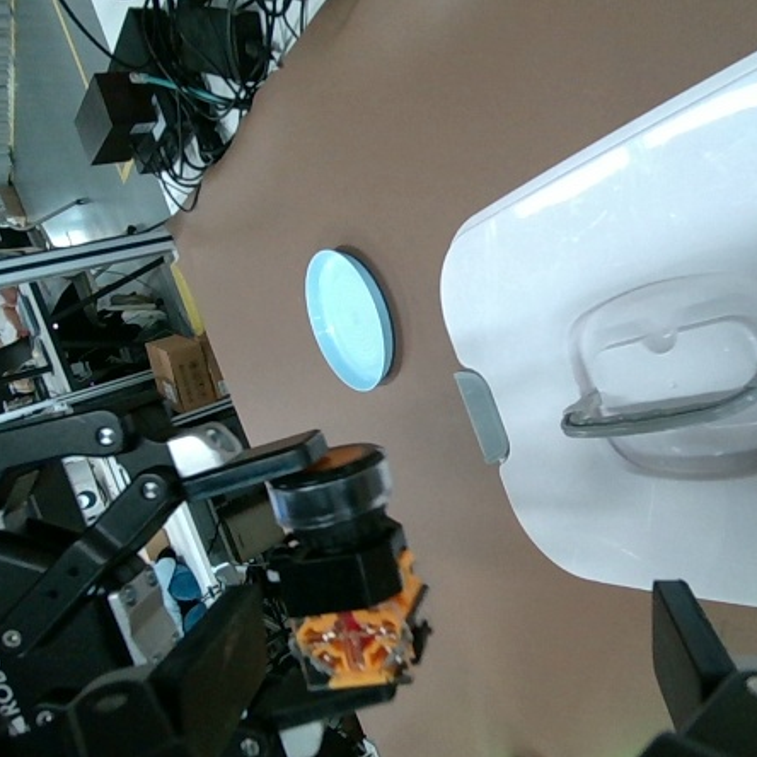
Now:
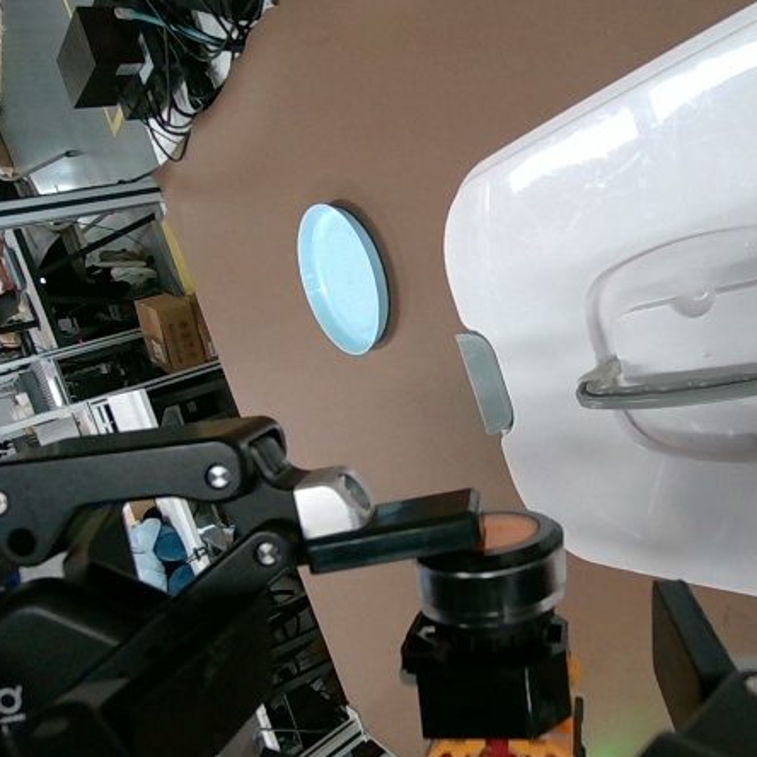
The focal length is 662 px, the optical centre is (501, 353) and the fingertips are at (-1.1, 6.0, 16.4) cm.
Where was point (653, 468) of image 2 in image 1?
[639, 489]
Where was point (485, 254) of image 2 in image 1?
[477, 299]
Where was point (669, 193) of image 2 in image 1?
[633, 245]
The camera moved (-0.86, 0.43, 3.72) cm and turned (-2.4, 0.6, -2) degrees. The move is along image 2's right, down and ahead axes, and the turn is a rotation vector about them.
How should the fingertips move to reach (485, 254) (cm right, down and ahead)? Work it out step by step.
Same point in image 1: (477, 299)
Lens distortion: small
With the camera's turn undone = (477, 299) rotated by (2.4, -0.6, 2) degrees = (472, 270)
Parallax in y = 270 - 254 = 16 px
Pixels from centre = 270 - 353 = -83 px
Depth = (focal length * move down - pixels from centre * move ahead) / parallax = (662 * 0.43 - (-83) * 3.72) / 16 = (284.66 - (-308.76)) / 16 = 593.42 / 16 = 37.1 cm
Right of the camera = (x - centre x) * depth / focal length = (485 - 501) * 37.1 / 662 = -0.9 cm
Down from the camera = (y - centre y) * depth / focal length = (254 - 353) * 37.1 / 662 = -5.5 cm
From the fingertips = (right, down, depth) - fingertips = (-0.9, -5.5, 37.1) - (-1.1, 6.0, 16.4) = (0.2, -11.5, 20.7) cm
Would closing now pinch that exact spot? no
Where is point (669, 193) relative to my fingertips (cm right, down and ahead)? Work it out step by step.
Same point in image 1: (633, 245)
Lens distortion: small
With the camera's turn undone = (633, 245) rotated by (2.4, -0.6, 2) degrees = (631, 221)
Parallax in x = 631 - 669 = -38 px
Pixels from centre = 631 - 501 = 130 px
Depth = (focal length * move right - pixels from centre * move ahead) / parallax = (662 * (-0.86) - 130 * 3.72) / (-38) = (-569.32 - 483.6) / (-38) = -1052.92 / (-38) = 27.7 cm
Right of the camera = (x - centre x) * depth / focal length = (669 - 501) * 27.7 / 662 = 7.0 cm
Down from the camera = (y - centre y) * depth / focal length = (193 - 353) * 27.7 / 662 = -6.7 cm
From the fingertips = (right, down, depth) - fingertips = (7.0, -6.7, 27.7) - (-1.1, 6.0, 16.4) = (8.1, -12.7, 11.3) cm
Would closing now pinch that exact spot? no
